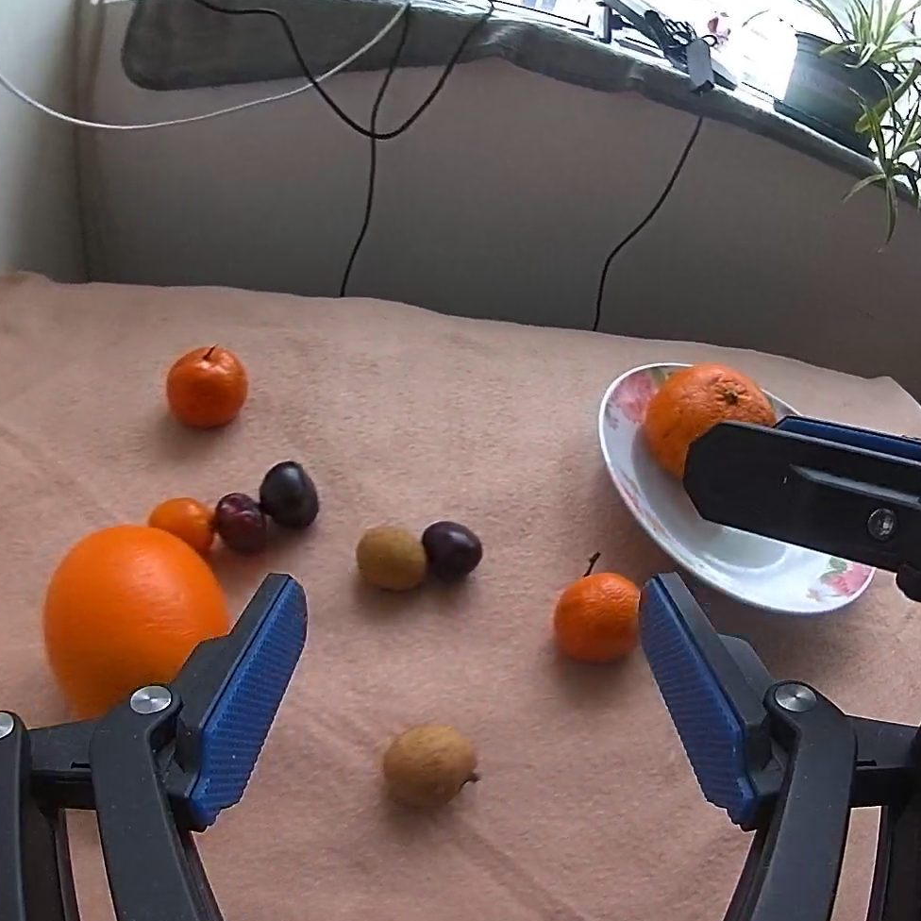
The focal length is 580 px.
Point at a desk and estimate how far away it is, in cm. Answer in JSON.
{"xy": [485, 389], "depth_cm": 33.0}
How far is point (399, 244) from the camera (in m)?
0.483
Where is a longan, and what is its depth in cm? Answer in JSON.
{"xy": [426, 766], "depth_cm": 15.4}
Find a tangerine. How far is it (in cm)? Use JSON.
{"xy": [598, 617], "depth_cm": 20.3}
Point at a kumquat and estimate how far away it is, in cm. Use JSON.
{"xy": [185, 523], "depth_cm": 20.4}
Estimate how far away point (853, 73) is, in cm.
43.8
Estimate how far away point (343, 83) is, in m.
0.385
